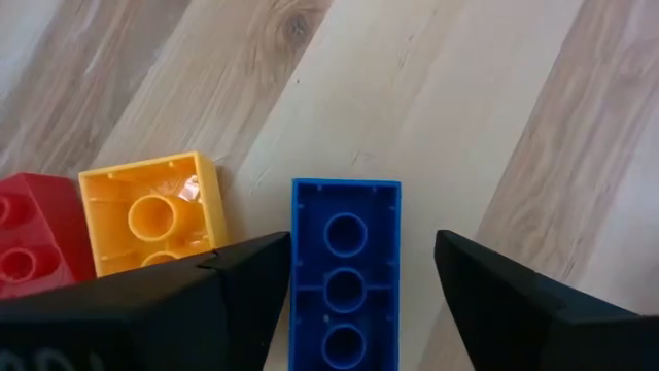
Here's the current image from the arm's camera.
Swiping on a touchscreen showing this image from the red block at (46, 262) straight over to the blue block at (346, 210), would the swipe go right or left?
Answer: Right.
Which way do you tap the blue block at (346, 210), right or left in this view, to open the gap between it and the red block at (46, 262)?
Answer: Right.
